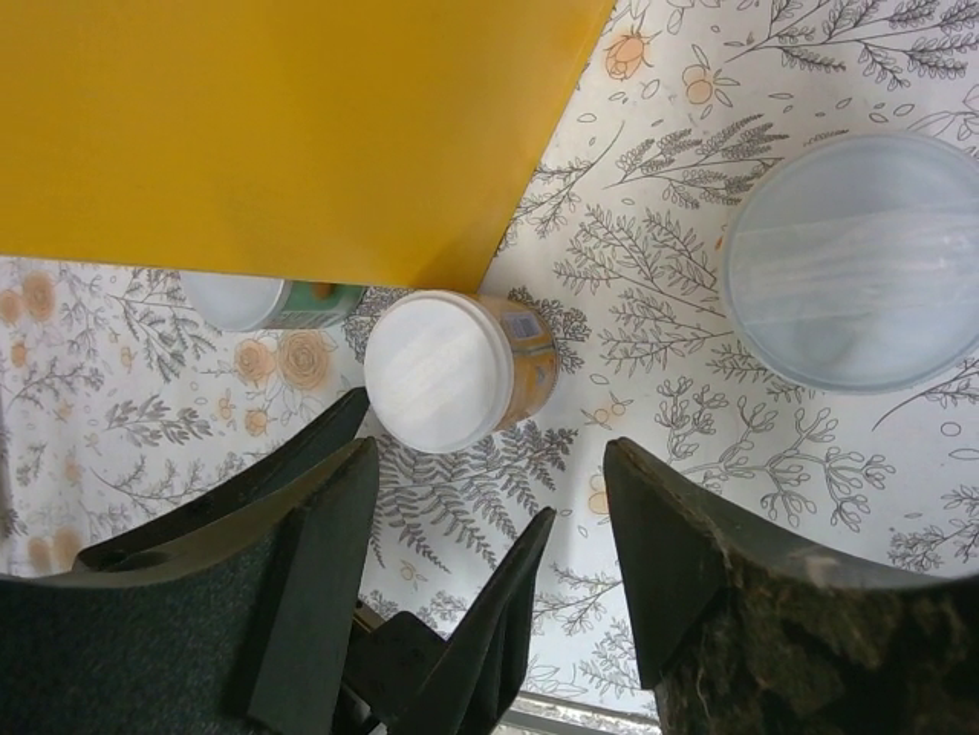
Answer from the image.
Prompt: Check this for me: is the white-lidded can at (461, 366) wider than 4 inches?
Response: no

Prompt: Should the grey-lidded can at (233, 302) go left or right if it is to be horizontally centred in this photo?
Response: right

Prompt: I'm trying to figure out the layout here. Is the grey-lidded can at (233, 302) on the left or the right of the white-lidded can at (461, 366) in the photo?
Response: left

